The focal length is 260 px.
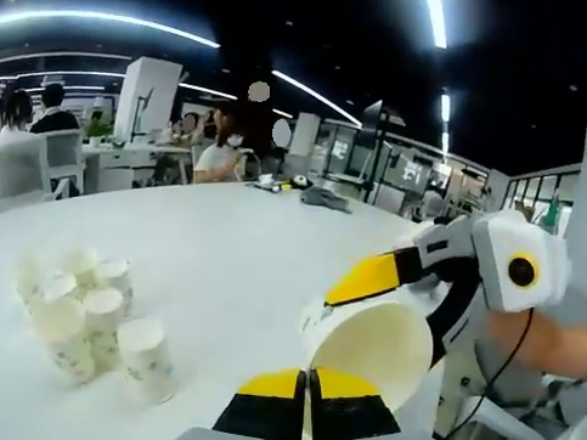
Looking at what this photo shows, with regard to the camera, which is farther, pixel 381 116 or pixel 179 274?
pixel 381 116

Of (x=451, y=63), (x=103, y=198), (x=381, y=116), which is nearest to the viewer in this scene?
(x=103, y=198)

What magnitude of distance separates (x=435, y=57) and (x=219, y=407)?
3537 mm

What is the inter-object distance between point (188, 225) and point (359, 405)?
2.327ft

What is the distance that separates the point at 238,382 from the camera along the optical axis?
0.868ft

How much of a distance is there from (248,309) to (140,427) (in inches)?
10.64

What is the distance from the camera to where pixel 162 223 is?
0.674 m

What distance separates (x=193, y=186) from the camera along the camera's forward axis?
3.784ft

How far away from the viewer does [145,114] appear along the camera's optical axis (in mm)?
3956

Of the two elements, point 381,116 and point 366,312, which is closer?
point 366,312

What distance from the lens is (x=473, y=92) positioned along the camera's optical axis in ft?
8.687

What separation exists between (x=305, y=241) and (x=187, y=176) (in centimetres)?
268.6

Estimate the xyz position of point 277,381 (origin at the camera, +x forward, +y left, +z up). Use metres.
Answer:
(0.092, 0.008, -0.067)

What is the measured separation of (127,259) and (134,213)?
30.1 cm

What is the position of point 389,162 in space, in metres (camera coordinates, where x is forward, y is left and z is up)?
(4.563, -1.789, 1.132)

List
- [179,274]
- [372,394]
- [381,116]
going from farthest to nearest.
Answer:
[381,116]
[179,274]
[372,394]

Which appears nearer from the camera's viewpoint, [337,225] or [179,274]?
[179,274]

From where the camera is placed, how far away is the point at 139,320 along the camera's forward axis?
0.716 feet

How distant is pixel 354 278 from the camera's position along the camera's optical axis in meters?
0.159

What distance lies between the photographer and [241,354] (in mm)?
312

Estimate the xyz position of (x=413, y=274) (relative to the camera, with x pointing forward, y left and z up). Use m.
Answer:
(0.179, -0.092, -0.040)

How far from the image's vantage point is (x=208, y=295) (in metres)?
0.422

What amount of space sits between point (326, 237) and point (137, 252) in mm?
593
